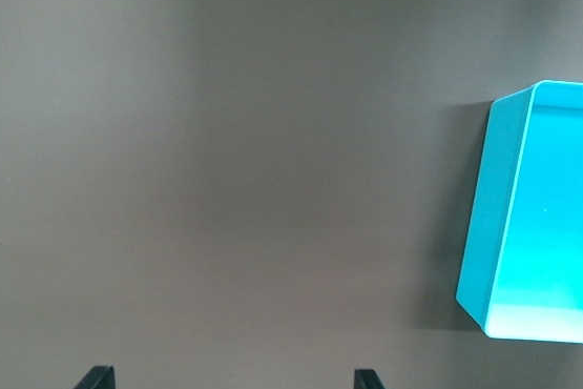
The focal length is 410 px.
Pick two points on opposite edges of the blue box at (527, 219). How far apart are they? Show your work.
True span ~ 32.4 cm
Edge pixels: (527, 89), (527, 339)
Apparent span = 339 - 89 = 250 px
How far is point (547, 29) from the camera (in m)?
0.545
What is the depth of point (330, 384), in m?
0.649
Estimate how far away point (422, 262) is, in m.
0.611
